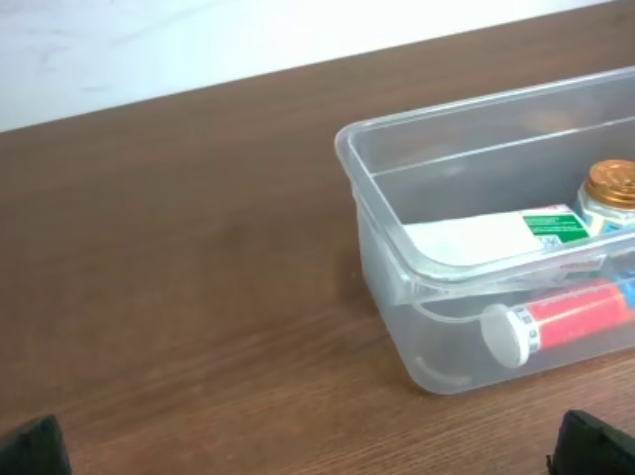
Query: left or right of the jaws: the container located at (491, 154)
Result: right
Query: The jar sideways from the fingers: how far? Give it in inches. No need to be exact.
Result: 7 in right
